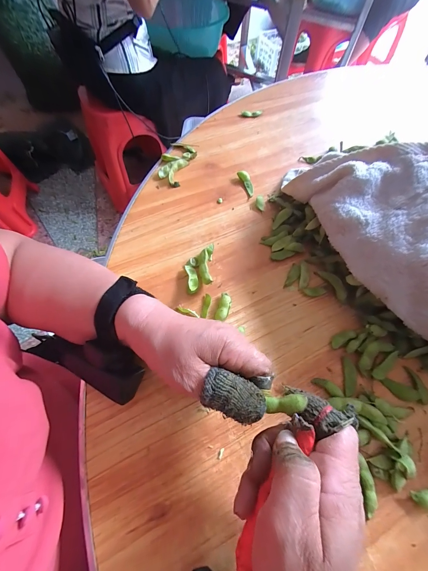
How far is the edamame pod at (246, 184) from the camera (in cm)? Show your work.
Endpoints: (239, 171), (252, 196)
Physical size ≈ 4.4 cm
Size in pixels = √((252 − 239)² + (196 − 171)²) = 28 px
Focal length ≈ 250 px
Depth = focal length × physical size ÷ size in pixels = 250 × 4.4 ÷ 28 = 39.3 cm
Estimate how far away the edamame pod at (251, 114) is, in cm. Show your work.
Endpoints: (240, 114), (261, 114)
Physical size ≈ 4.1 cm
Size in pixels = 261 − 240 = 21 px
Depth = focal length × physical size ÷ size in pixels = 250 × 4.1 ÷ 21 = 48.8 cm
